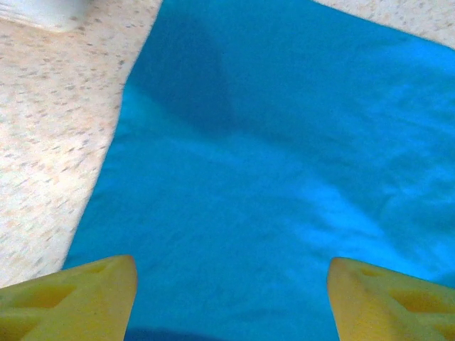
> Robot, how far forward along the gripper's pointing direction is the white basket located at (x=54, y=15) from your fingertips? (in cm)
12.7 cm.
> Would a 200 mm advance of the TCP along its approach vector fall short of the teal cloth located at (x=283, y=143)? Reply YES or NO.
NO.
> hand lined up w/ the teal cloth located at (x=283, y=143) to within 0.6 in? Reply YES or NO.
NO.
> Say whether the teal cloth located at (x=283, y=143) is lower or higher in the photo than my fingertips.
Higher.
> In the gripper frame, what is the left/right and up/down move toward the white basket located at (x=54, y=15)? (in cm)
11.2 cm left, then 8.1 cm up.
